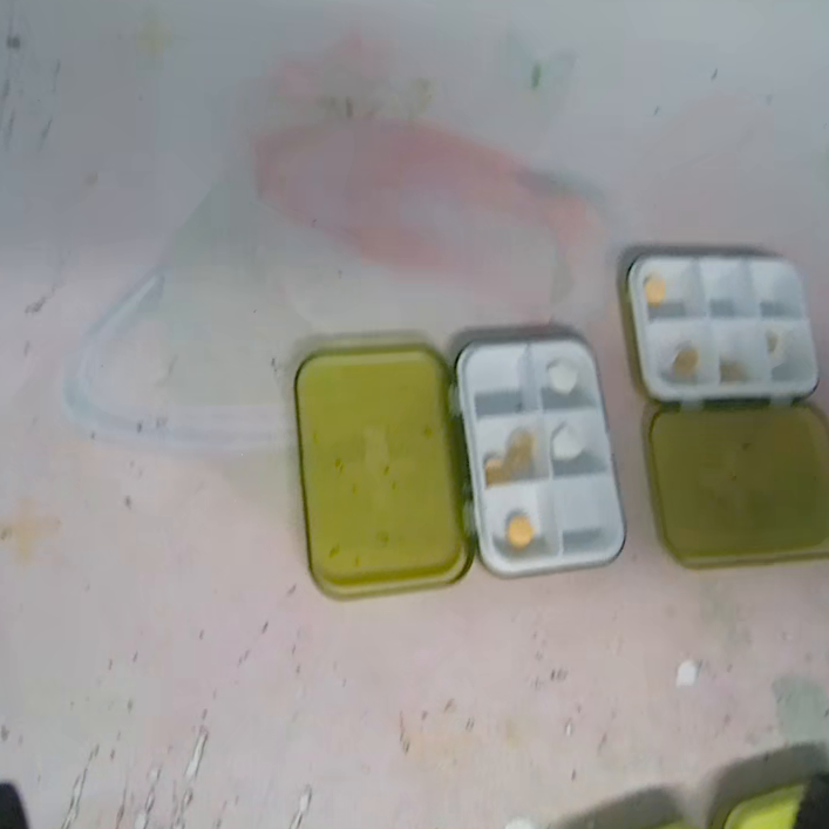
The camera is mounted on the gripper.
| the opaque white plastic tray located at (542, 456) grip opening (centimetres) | 6.3 |
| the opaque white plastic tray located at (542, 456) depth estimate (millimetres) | 340 |
